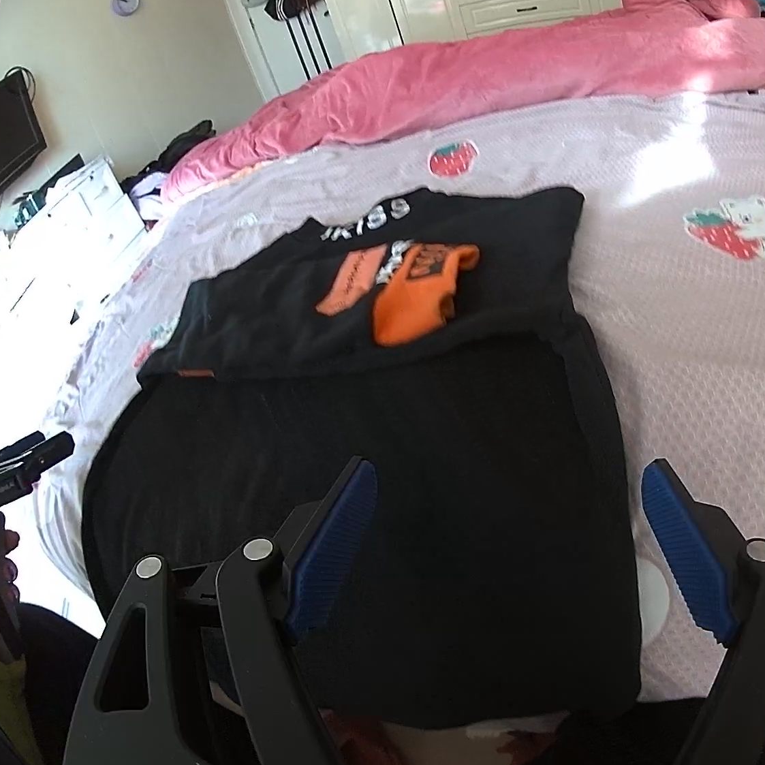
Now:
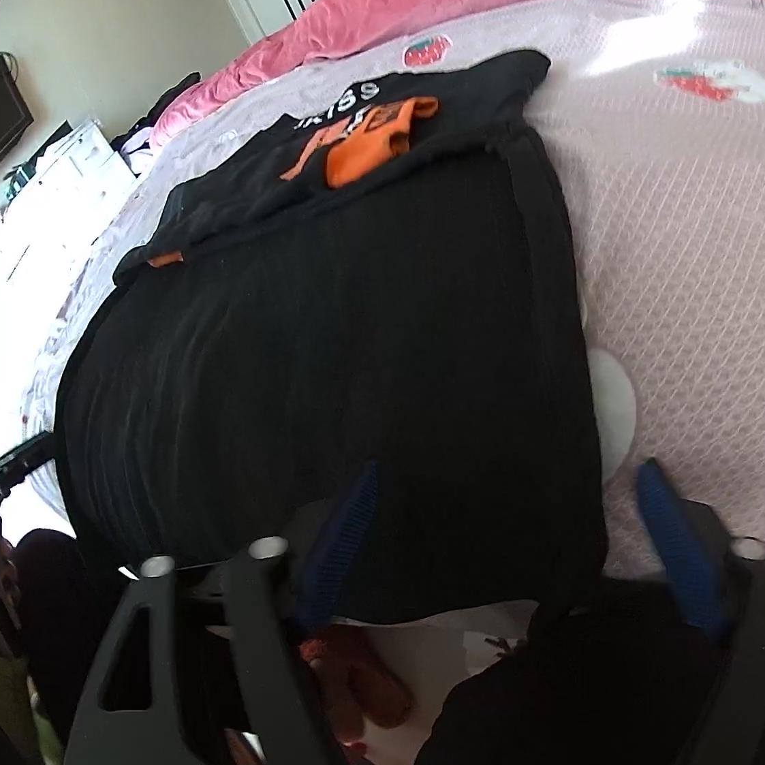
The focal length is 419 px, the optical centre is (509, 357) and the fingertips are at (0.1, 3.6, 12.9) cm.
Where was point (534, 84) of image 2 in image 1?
[572, 234]
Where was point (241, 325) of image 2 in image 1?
[304, 492]
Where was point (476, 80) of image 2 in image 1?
[516, 226]
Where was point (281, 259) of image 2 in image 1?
[336, 424]
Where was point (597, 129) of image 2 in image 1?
[638, 308]
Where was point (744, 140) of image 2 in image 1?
out of view
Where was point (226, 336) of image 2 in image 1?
[288, 499]
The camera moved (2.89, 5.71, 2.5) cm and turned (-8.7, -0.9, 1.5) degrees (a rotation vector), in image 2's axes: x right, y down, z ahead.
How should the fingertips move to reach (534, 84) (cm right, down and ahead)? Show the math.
Match in image 1: (572, 234)
Lens distortion: too large to triangulate
Depth ≈ 24.1 cm
Right of the camera ≈ 1.7 cm
Down from the camera ≈ -18.5 cm
From the fingertips = (right, down, depth) − fingertips = (1.7, -18.5, 24.1) − (0.1, 3.6, 12.9) = (1.6, -22.1, 11.2) cm
Would closing now pinch that exact spot? no
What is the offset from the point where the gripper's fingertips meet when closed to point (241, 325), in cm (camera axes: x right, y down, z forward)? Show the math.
Match in image 1: (304, 492)
Lens distortion: too large to triangulate
Depth ≈ 17.2 cm
Right of the camera ≈ -13.0 cm
Down from the camera ≈ -1.5 cm
From the fingertips = (right, down, depth) − fingertips = (-13.0, -1.5, 17.2) − (0.1, 3.6, 12.9) = (-13.1, -5.1, 4.3) cm
Would closing now pinch that exact spot? no
